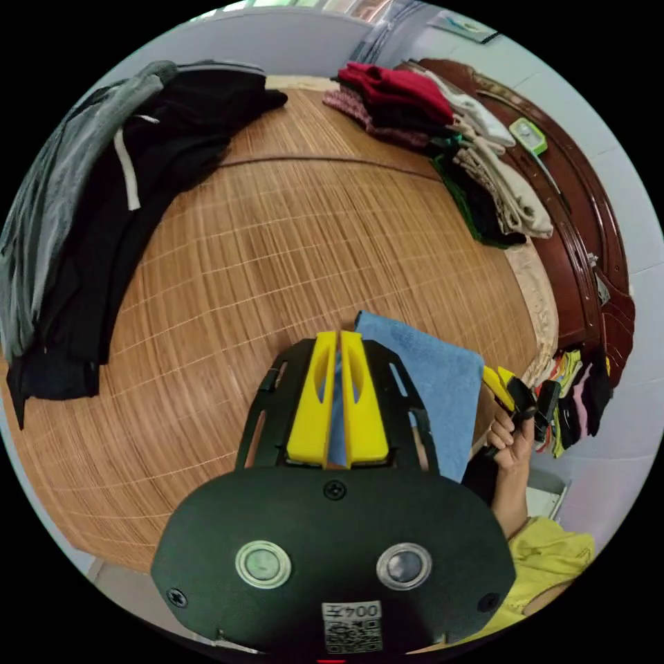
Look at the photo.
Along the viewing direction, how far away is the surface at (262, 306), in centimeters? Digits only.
29.3
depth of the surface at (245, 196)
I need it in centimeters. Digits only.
30.2
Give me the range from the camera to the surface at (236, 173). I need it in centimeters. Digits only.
29.9
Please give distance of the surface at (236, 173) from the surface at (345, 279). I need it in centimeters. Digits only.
34.2
